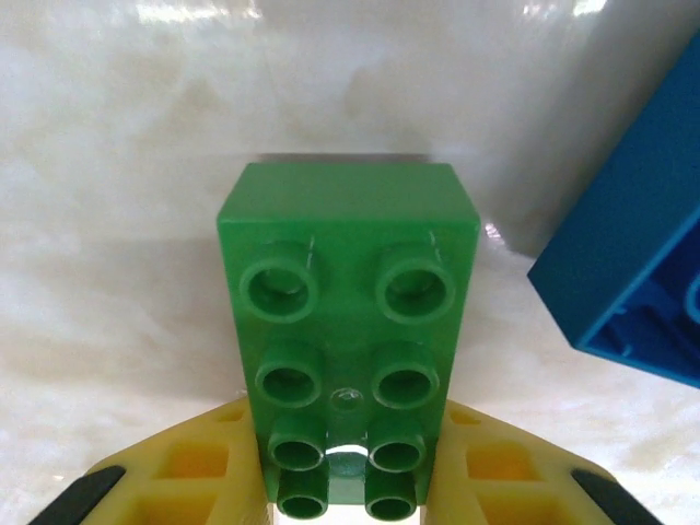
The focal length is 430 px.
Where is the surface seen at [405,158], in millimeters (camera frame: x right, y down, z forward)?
(10, -17, 70)

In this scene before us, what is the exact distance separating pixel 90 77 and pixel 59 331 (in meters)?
0.054

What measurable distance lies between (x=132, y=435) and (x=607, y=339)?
0.350 ft

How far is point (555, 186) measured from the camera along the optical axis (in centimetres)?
7.1

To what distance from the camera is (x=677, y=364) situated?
0.063 metres

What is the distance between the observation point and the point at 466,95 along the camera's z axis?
0.064 m

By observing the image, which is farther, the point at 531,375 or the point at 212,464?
the point at 531,375

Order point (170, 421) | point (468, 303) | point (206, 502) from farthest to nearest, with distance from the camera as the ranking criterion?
point (170, 421), point (468, 303), point (206, 502)

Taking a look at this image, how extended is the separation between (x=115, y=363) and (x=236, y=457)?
0.043 metres

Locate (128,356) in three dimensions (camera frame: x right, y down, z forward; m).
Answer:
(-0.047, 0.020, 0.093)

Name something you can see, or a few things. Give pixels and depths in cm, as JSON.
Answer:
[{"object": "green lego", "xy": [347, 328], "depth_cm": 6.2}, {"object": "blue lego", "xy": [628, 291], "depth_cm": 5.5}]

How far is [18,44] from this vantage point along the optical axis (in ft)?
0.203

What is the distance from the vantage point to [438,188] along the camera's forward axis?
0.061m

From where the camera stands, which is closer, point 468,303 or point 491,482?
point 491,482

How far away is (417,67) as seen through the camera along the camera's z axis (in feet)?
0.205

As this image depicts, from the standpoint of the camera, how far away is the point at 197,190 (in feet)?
0.240

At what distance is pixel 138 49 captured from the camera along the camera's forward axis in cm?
6.2
